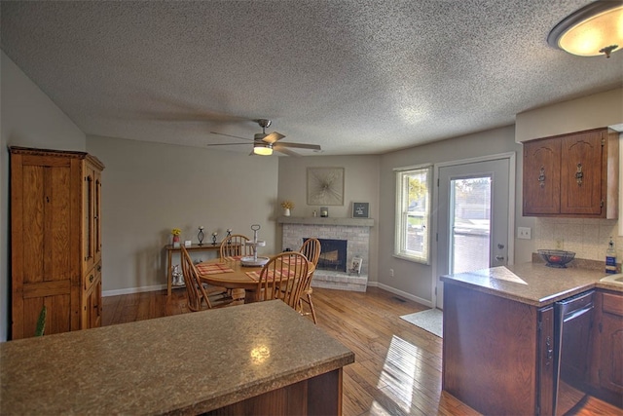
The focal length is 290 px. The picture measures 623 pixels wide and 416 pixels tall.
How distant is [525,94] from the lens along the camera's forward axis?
7.77ft

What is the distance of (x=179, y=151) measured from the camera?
4.67m

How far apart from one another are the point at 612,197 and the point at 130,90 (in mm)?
4015

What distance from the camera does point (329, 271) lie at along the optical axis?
5086 millimetres

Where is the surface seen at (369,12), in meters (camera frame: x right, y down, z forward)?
(0.28, -0.95, 1.43)

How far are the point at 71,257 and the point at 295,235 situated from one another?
3.51 m

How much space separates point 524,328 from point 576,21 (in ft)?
5.45

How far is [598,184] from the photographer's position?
7.59 ft

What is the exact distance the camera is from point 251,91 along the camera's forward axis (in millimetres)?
2445

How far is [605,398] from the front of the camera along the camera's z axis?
82.9 inches

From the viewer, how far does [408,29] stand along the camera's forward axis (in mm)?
1559

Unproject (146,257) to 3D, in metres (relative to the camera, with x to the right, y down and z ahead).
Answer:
(-2.52, 0.76, 4.47)

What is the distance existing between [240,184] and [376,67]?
364cm

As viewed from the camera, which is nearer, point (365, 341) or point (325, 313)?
point (365, 341)

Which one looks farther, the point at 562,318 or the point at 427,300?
the point at 427,300

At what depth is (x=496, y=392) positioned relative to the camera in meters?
1.88

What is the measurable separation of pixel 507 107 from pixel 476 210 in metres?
1.25

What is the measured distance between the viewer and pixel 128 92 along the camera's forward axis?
251cm

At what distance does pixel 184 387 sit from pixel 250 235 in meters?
4.59

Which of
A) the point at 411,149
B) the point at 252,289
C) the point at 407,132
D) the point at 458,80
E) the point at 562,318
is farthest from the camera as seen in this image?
the point at 411,149

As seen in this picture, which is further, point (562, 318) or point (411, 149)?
point (411, 149)

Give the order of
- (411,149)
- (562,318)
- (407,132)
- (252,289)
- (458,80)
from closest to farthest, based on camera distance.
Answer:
(562,318) → (458,80) → (252,289) → (407,132) → (411,149)

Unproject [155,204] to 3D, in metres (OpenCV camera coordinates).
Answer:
(-2.40, -0.06, 4.50)
